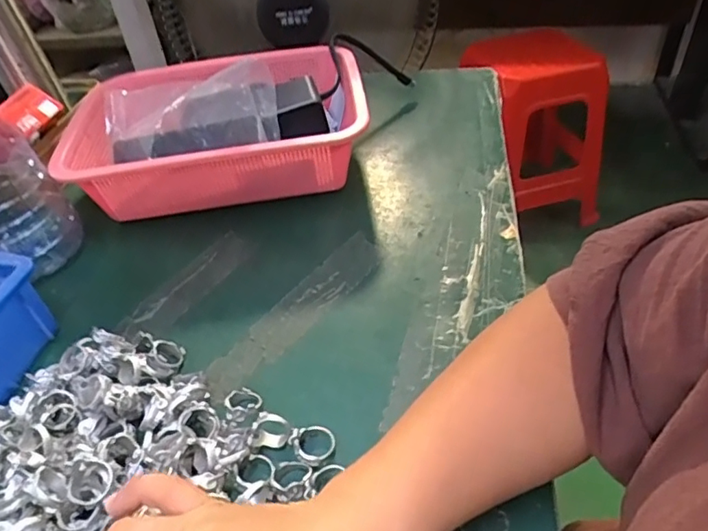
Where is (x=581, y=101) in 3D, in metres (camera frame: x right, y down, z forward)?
(0.575, -0.414, 1.359)

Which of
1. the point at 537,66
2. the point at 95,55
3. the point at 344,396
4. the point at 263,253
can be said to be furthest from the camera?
the point at 95,55

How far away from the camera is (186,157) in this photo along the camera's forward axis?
1.559 ft

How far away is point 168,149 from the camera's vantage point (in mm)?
511

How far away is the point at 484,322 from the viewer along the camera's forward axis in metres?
0.41

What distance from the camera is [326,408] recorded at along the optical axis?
1.205 ft

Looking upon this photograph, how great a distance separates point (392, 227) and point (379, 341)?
137mm

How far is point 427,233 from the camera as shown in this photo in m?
0.49

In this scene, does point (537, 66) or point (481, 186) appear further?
point (537, 66)

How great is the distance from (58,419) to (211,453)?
0.12 meters

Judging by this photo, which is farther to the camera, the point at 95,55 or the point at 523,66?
the point at 95,55

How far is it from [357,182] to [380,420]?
0.28 metres

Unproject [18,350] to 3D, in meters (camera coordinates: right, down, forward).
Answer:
(-0.253, 0.064, 0.405)

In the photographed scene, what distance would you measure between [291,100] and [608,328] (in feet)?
1.34

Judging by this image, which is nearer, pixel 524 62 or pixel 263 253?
pixel 263 253

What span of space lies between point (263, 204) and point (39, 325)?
0.736 feet

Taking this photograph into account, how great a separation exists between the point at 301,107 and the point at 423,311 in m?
0.26

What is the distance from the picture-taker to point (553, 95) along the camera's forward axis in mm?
1323

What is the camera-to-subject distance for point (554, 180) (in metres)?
1.51

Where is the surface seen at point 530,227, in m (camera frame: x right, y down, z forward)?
(0.490, -0.106, 1.492)

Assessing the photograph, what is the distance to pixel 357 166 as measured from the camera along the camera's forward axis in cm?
58.8

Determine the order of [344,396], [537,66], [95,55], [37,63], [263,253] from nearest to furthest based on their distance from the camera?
[344,396], [263,253], [37,63], [537,66], [95,55]

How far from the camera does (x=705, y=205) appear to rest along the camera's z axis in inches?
11.99
